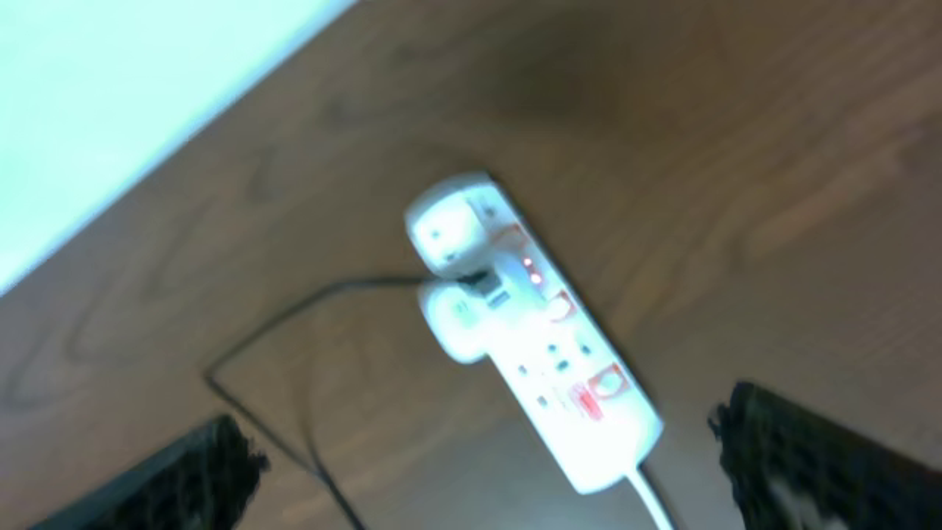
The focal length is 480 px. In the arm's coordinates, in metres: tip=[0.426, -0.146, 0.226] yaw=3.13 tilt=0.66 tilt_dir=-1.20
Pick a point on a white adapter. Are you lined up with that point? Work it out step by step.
White adapter: pixel (511, 318)
Going straight down, the gripper lands at: (560, 376)
Error right in the picture ≈ -0.024 m
Error up in the picture ≈ 0.034 m
Picture right, in the arm's axes = (cos(yaw), sin(yaw)) = (cos(3.13), sin(3.13)) = (-1.000, 0.012)
Picture up, in the arm's axes = (-sin(yaw), cos(yaw)) = (-0.012, -1.000)
Move = error right × picture right + error up × picture up = -0.024 × (-1.000, 0.012) + 0.034 × (-0.012, -1.000) = (0.024, -0.034) m
Target = tip + move = (0.426, -0.146) + (0.024, -0.034) = (0.450, -0.180) m
Length of the move = √(0.024² + (-0.034)²) = 0.042 m
Lined up (within 0.02 m)? 0.042 ≥ 0.02, so no
